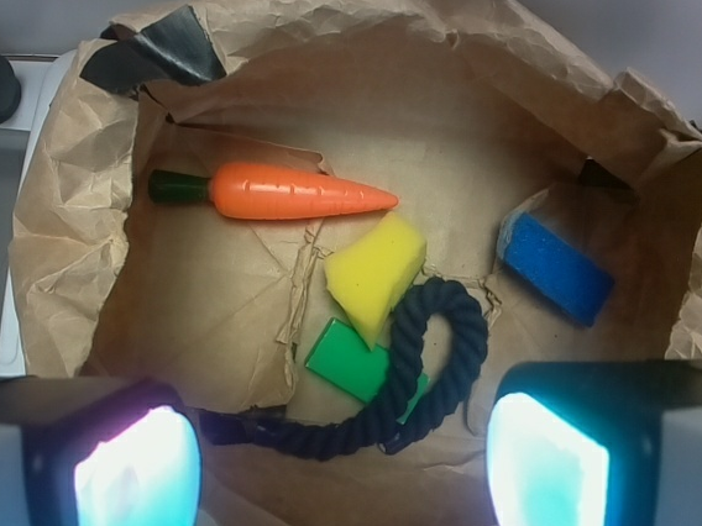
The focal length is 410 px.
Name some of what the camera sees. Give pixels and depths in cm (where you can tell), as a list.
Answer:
- orange carrot (289,193): 20.8 cm
- brown paper bag (85,242): 12.1 cm
- blue sponge (555,267): 21.0 cm
- dark navy rope (446,395)
- yellow sponge (376,273): 20.0 cm
- green block (351,359): 21.3 cm

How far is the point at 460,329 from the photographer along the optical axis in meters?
0.219

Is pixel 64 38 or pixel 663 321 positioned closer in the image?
pixel 663 321

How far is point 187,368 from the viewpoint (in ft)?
0.707

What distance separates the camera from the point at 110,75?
0.109 m

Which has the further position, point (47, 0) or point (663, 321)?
point (47, 0)

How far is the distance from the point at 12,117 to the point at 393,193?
25.2 centimetres

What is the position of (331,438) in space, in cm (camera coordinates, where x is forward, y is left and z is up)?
(20.2, 0.9, -8.8)

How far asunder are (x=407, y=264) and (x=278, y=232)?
75 mm

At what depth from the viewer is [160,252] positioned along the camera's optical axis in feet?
0.723

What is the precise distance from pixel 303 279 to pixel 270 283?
1.9 cm

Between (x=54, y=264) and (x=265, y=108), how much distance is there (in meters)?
0.145

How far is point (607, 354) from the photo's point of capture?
0.227 metres

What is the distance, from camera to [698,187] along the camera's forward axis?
0.129 metres

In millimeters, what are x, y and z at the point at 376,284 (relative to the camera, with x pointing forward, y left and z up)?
(198, -12, -10)

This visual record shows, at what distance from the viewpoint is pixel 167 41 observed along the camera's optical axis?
0.389 feet

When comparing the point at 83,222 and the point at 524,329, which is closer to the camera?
the point at 83,222

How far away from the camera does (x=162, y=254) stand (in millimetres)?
220
